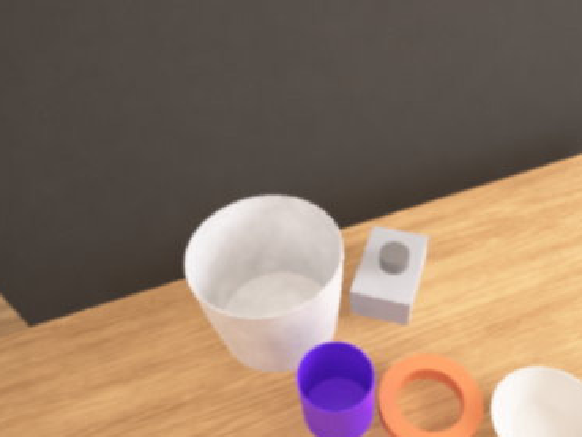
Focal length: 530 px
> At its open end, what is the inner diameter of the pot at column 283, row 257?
~18 cm.
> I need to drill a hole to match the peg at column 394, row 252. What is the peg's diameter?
~4 cm.
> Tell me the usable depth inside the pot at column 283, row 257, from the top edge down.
~14 cm.
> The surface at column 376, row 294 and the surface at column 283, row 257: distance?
~14 cm.
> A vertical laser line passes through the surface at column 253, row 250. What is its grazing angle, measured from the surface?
~6 deg.
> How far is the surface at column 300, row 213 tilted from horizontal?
~86 deg.
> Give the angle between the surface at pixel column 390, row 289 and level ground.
~0 deg.
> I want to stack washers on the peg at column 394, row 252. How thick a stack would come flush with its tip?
~2 cm.
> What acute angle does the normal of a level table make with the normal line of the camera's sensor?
~44 deg.
